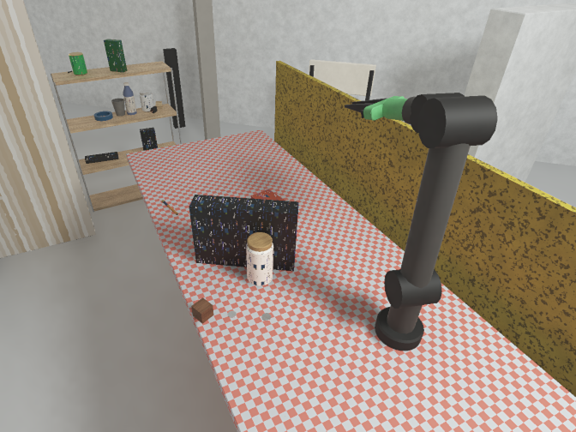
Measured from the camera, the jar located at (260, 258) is 92.5 cm away.
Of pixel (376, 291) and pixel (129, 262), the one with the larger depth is pixel (129, 262).
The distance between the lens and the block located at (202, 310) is 86.6 cm.
